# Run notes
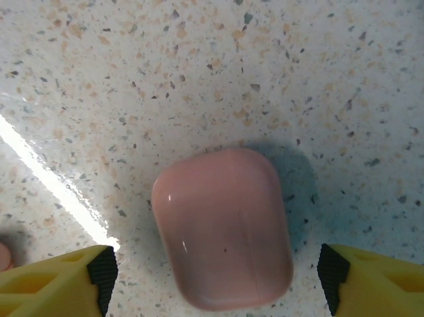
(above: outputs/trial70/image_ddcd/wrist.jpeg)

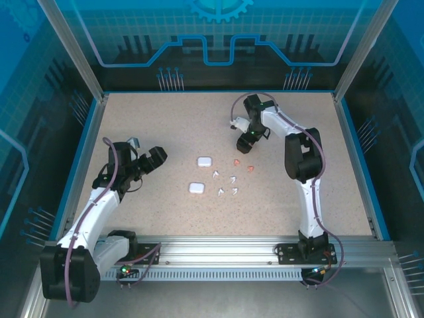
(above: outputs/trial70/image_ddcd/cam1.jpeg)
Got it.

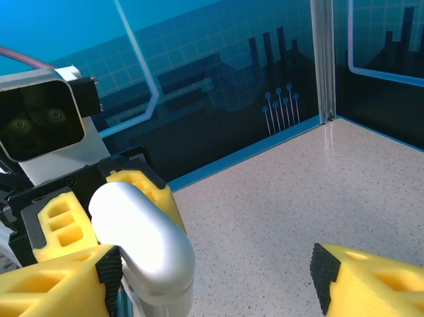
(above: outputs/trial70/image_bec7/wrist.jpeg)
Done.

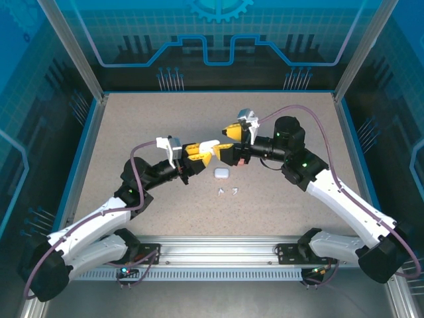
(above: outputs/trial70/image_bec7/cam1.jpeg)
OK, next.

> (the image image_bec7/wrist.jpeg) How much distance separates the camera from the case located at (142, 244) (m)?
0.093 meters
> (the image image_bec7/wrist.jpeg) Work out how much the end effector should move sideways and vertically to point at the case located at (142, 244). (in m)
left 0.027 meters / up 0.004 meters
